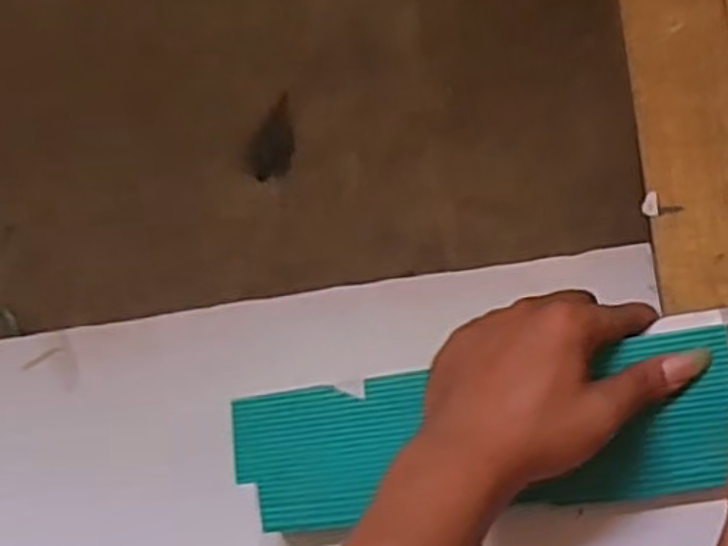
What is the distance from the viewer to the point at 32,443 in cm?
67.7

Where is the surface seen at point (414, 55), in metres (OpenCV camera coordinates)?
(0.037, -0.154, 0.622)

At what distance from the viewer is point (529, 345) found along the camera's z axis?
1.429 feet

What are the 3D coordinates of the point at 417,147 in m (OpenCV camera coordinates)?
(0.039, -0.088, 0.618)

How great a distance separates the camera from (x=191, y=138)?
669 mm

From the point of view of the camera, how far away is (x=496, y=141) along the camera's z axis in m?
0.600

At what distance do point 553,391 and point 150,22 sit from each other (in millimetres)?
434

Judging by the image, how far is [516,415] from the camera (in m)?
0.416

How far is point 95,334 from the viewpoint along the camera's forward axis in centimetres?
60.9

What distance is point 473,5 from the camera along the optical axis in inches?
23.93

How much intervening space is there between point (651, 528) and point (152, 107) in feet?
1.481

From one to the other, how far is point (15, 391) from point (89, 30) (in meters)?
0.262

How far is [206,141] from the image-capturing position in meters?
0.665

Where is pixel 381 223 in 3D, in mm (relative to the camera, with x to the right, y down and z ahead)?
(15, -35, 620)

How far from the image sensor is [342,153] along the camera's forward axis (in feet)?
2.088
